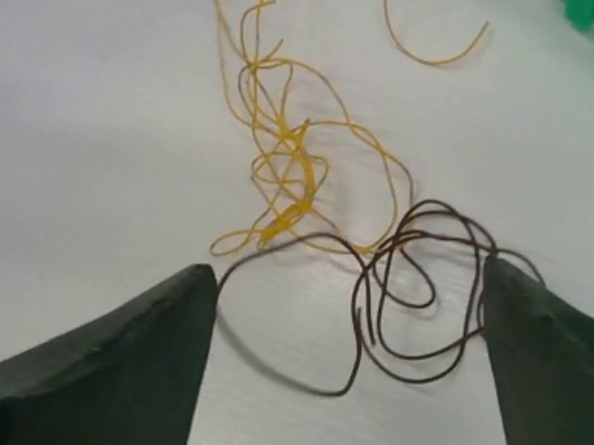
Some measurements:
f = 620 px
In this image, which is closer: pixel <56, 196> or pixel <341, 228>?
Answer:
pixel <341, 228>
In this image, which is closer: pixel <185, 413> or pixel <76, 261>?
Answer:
pixel <185, 413>
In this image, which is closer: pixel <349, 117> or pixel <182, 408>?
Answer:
pixel <182, 408>
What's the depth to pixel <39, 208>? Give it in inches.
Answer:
approx. 14.7 inches
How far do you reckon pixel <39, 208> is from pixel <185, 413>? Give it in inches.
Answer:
approx. 11.1 inches
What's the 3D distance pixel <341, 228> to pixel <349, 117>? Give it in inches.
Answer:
approx. 2.4 inches
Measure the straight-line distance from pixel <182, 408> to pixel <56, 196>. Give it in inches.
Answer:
approx. 11.0 inches
